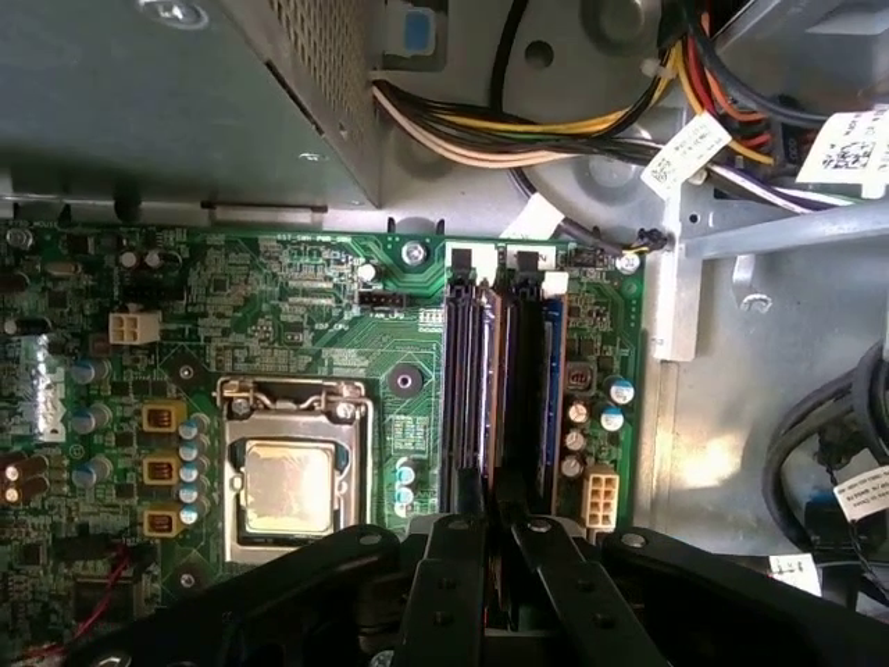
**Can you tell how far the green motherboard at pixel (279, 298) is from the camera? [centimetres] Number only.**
18.6

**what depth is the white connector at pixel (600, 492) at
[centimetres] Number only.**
18.1

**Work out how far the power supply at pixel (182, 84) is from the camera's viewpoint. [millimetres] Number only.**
76

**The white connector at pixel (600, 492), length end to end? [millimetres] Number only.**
22

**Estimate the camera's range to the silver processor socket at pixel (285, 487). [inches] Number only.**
7.4

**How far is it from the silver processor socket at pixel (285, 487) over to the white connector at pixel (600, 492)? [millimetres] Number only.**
106

